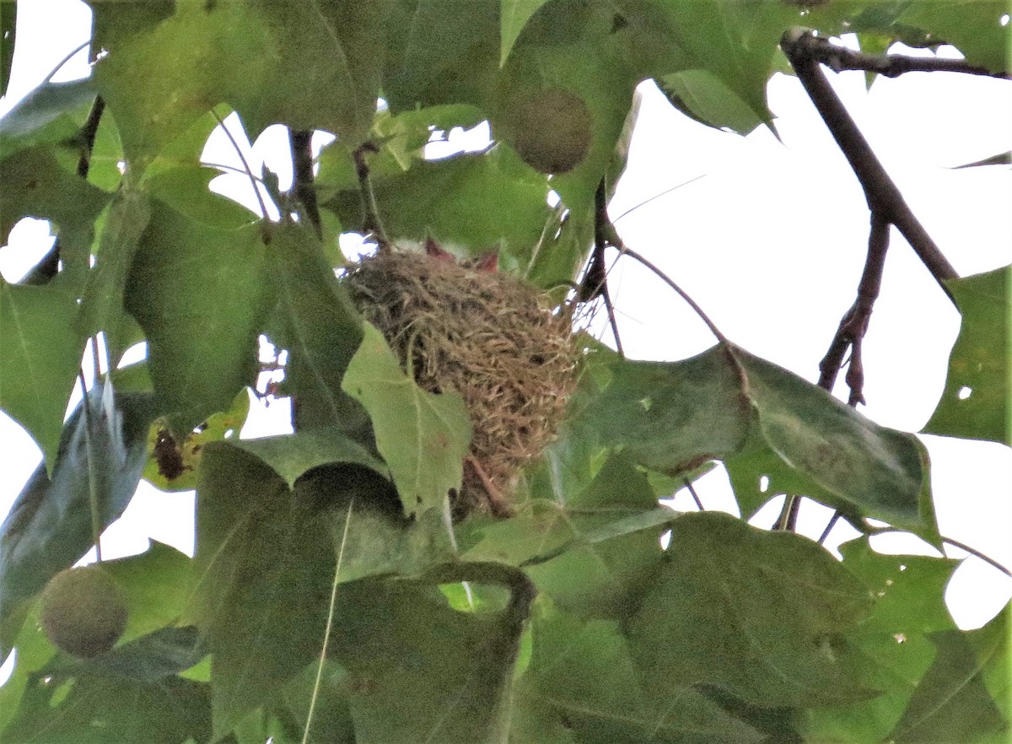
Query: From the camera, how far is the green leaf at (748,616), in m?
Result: 0.493
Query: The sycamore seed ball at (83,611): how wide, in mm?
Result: 27
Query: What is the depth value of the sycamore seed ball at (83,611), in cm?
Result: 49.8
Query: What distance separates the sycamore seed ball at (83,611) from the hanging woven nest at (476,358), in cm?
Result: 15.3
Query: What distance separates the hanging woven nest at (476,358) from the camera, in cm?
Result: 56.6
